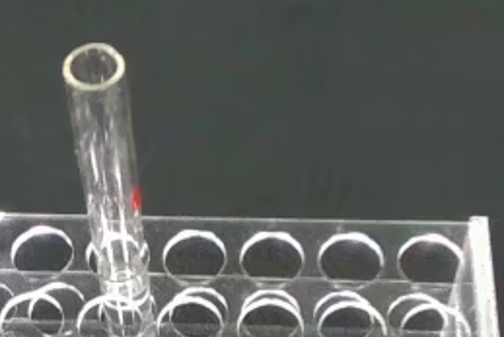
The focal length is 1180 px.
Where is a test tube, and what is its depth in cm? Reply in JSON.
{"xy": [94, 71], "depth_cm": 31.3}
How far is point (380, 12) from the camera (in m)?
0.52
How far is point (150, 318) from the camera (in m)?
0.37
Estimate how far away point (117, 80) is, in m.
0.30
